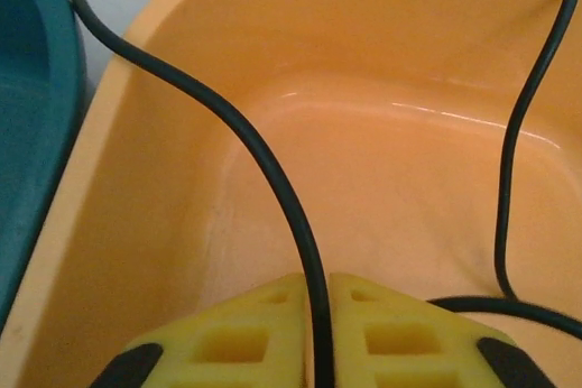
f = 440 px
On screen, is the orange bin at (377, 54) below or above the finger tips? above
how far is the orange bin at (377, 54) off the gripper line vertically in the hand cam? up by 35 mm
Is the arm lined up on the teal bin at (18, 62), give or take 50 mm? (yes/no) no
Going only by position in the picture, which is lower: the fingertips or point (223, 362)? point (223, 362)
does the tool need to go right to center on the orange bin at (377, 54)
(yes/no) yes
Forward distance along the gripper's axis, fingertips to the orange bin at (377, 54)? approximately 63 mm
